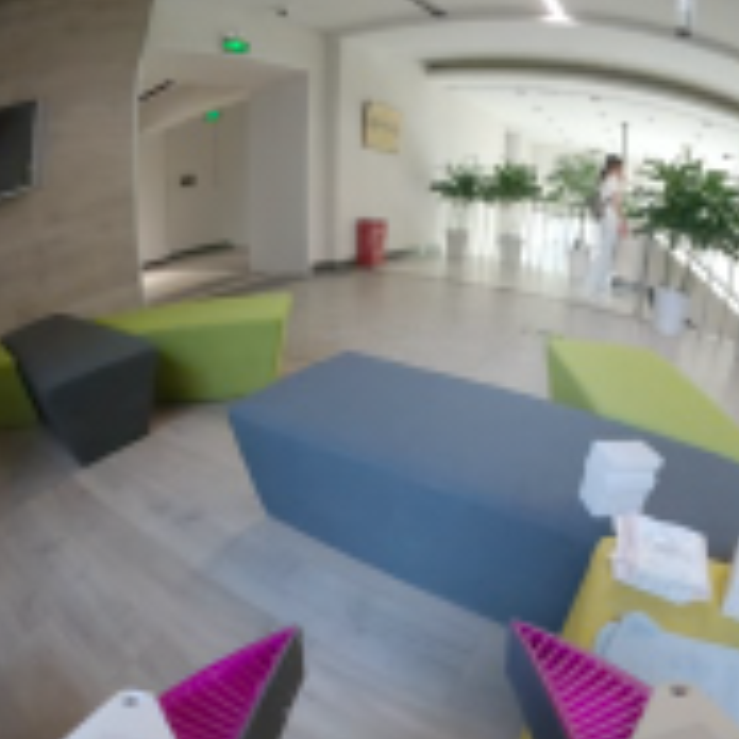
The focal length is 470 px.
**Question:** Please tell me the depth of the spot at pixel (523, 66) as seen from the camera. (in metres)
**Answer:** 5.192 m, roughly.

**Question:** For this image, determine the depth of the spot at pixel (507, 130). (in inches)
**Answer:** Its depth is about 301.4 in.

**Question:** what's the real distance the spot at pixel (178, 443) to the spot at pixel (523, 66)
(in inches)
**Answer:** Looks like 254.5 in.

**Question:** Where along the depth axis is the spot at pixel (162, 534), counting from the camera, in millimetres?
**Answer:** That's 1168 mm.

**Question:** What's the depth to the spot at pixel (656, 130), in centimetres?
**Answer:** 582.5 cm from the camera.

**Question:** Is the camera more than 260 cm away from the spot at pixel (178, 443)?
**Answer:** no

